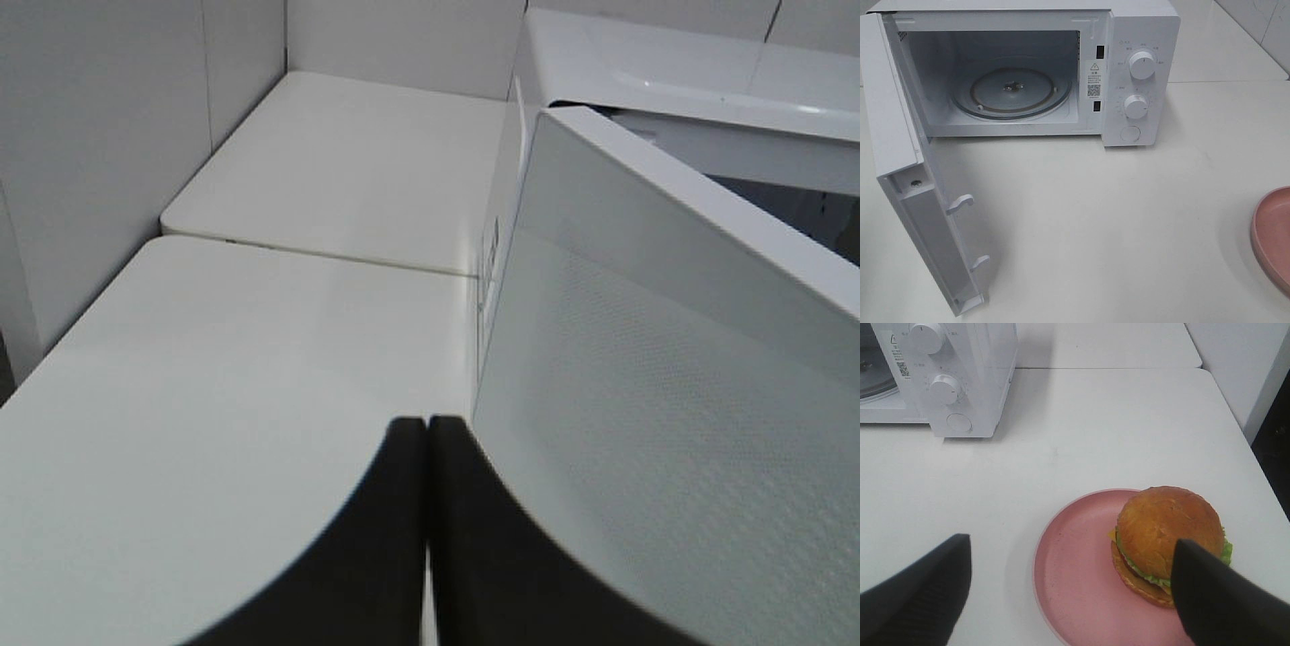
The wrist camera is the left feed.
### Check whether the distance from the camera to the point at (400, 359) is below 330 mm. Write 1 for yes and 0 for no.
0

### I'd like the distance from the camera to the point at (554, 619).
Maybe 61 mm.

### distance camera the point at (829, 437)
I'd say 206 mm.

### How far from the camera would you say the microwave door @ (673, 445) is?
Depth: 272 mm.

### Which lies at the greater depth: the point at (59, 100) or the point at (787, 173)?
It's the point at (59, 100).

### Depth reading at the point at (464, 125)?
Depth: 999 mm.

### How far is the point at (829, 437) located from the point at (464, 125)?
Just about 850 mm.

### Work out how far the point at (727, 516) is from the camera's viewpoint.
The point at (727, 516) sits about 250 mm away.

